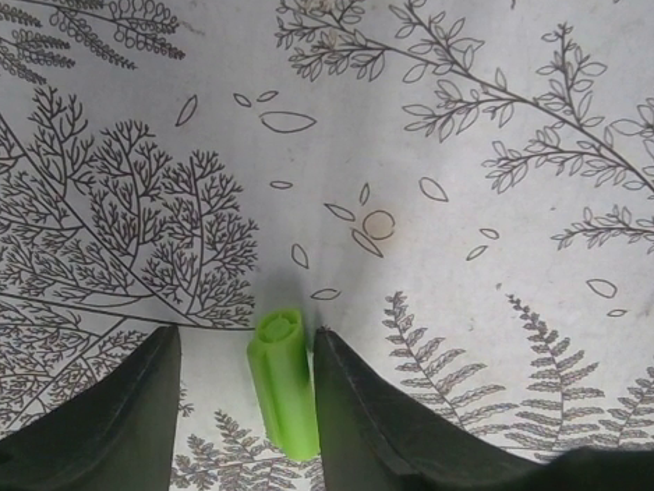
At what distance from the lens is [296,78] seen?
122 mm

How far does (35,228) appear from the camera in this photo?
0.424ft

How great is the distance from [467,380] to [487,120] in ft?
0.227

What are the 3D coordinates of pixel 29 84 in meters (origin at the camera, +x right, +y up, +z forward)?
(-0.060, 0.033, 0.116)

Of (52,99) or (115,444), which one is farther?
(52,99)

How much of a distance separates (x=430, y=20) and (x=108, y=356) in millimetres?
108

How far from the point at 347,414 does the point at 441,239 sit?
0.060 metres

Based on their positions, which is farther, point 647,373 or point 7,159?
point 647,373

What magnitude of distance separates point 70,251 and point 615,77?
0.123 m

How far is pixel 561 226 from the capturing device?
14.4cm

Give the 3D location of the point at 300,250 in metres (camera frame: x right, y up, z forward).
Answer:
(-0.007, -0.001, 0.139)

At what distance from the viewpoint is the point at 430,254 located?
0.143 metres

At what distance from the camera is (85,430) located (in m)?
0.079

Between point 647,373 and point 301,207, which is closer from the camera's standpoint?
point 301,207

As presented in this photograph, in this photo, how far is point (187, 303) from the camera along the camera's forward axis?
0.468 ft

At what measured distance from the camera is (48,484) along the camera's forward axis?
0.051 metres

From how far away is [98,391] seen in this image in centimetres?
9.5
